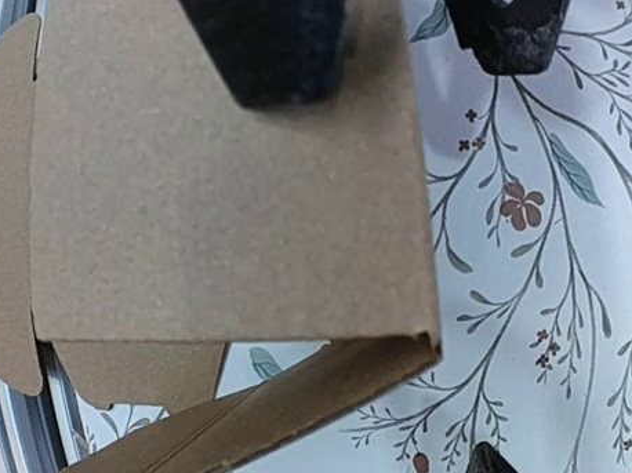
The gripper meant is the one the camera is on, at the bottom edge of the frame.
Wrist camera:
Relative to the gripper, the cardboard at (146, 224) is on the left.
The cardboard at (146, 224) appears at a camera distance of 56 millimetres.
